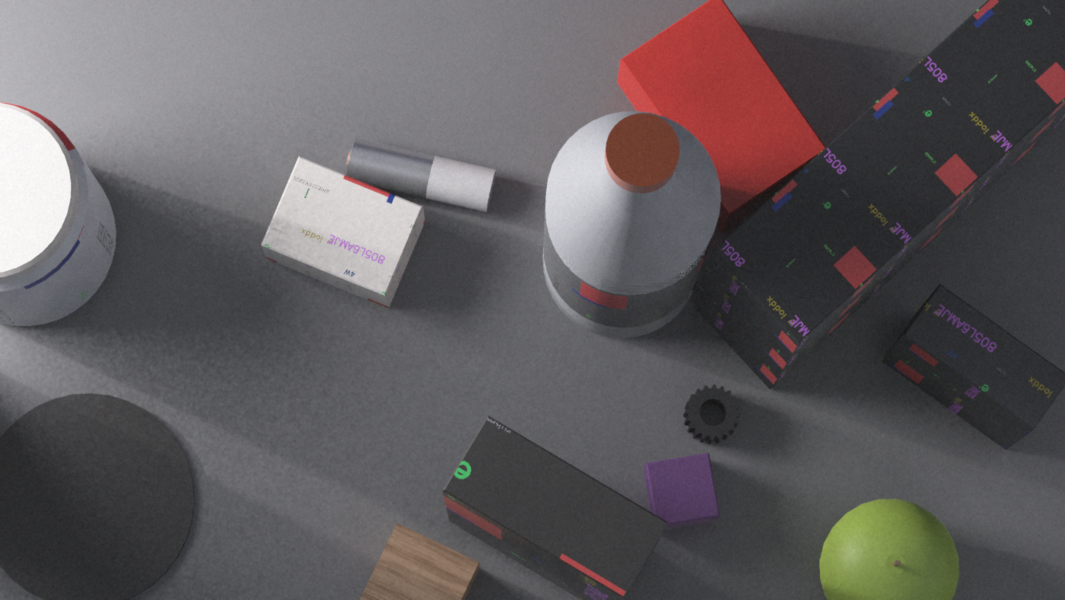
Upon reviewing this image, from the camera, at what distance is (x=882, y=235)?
1.60 meters

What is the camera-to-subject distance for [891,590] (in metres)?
1.70

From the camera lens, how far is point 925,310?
5.490 ft

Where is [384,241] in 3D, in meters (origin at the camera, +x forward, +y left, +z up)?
(1.731, 0.070, 0.028)

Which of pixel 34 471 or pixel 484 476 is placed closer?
pixel 484 476

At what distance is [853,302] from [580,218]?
0.549 feet

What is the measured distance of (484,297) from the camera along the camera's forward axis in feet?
5.82

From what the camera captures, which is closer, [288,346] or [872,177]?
[872,177]

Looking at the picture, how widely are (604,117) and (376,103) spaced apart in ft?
0.72

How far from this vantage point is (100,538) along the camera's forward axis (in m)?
1.75

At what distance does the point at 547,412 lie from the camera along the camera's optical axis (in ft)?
5.79

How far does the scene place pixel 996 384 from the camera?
166.9 cm

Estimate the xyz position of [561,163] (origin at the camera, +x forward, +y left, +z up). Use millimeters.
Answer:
(1584, -12, 59)

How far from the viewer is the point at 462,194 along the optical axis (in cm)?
176.0

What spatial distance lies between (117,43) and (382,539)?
0.902 ft

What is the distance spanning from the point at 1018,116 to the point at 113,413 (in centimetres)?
46.3
